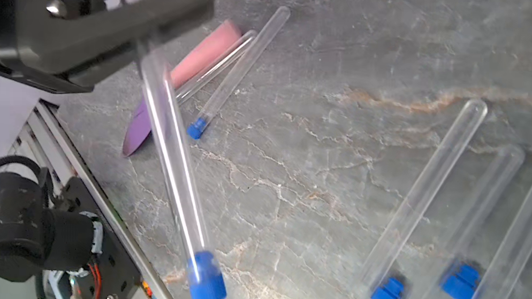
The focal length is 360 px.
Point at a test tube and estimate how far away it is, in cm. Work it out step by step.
Pixel: (405, 220)
Endpoints: (360, 295), (478, 99)
Size in pixels = √((478 − 360)² + (295 − 99)²) = 229 px
Physical size ≈ 15.4 cm
Depth = focal length × physical size ÷ size in pixels = 360 × 15.4 ÷ 229 = 24.2 cm
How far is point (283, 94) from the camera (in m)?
0.349
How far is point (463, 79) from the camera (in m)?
0.263
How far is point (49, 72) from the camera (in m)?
0.136
